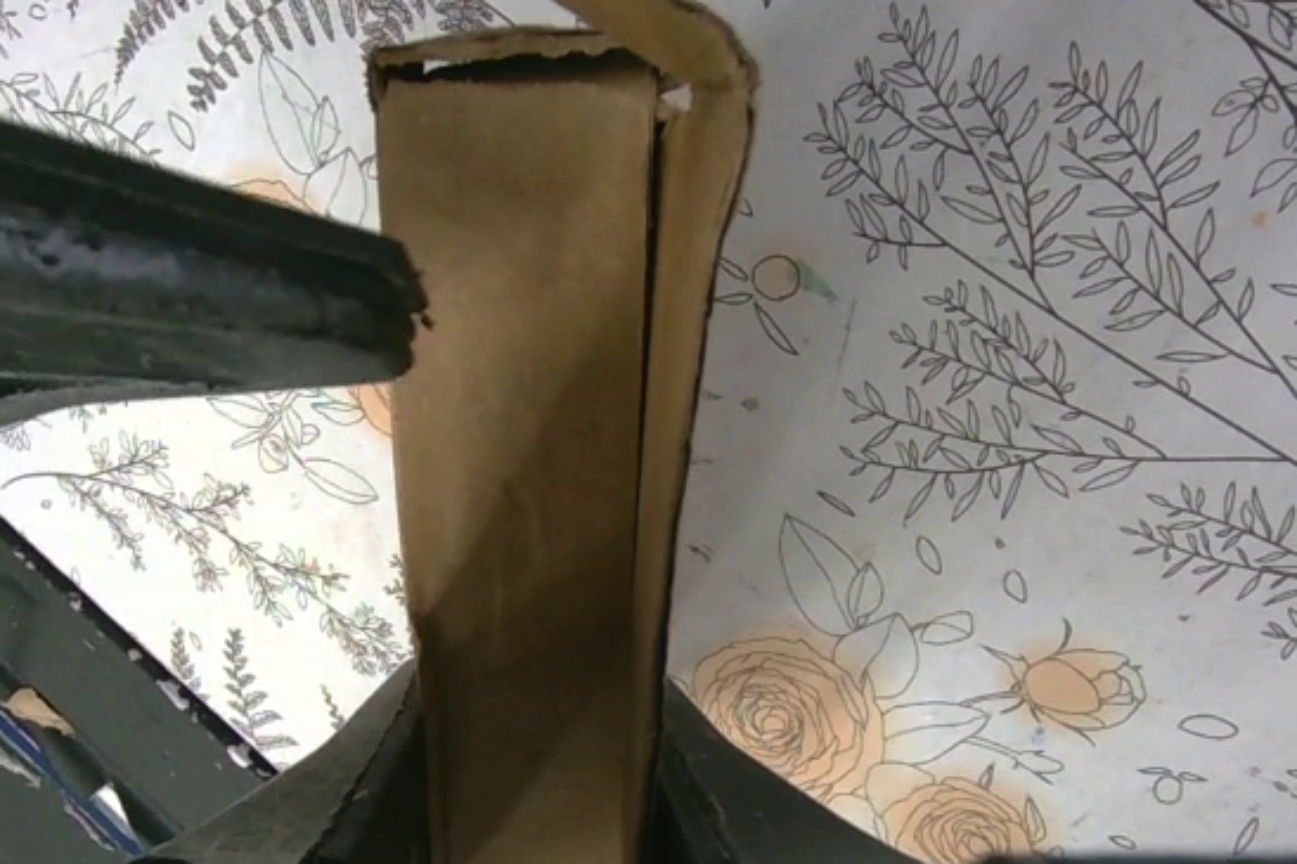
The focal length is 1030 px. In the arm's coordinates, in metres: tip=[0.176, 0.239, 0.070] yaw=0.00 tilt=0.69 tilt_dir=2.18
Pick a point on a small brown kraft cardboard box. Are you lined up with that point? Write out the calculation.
Small brown kraft cardboard box: at (564, 136)
Going straight down, the gripper lands at: (673, 544)
Error right in the image ≈ 0.020 m (as if seen from straight overhead; perspective puts the point's pixel left of the landing spot)
Error up in the image ≈ 0.071 m
Image right, in the arm's axes = (cos(yaw), sin(yaw)) = (cos(0.00), sin(0.00)) = (1.000, 0.000)
Image up, in the arm's axes = (-sin(yaw), cos(yaw)) = (0.000, 1.000)
Move = error right · image right + error up · image up = 0.020 · (1.000, 0.000) + 0.071 · (0.000, 1.000) = (0.020, 0.071) m
New position = tip + move = (0.176, 0.239) + (0.020, 0.071) = (0.196, 0.310) m
Length of the move = √(0.020² + 0.071²) = 0.074 m
Lined up (within 0.02 m)? 0.074 ≥ 0.02, so no
